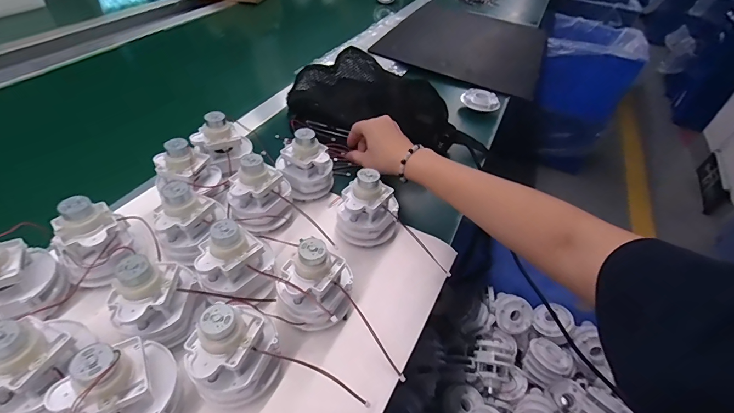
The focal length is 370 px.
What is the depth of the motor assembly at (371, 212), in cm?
40.9
